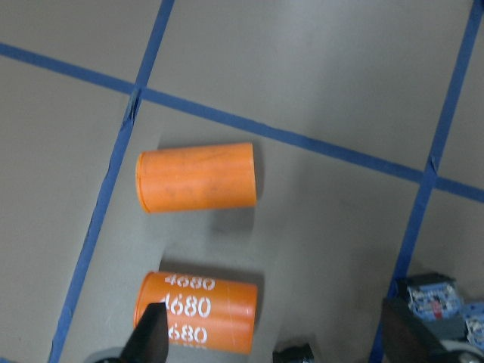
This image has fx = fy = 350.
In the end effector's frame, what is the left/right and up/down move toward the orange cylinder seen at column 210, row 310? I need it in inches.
1.4 in left, then 1.6 in down
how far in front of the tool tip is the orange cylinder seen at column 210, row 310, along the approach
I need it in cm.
Approx. 7.8 cm
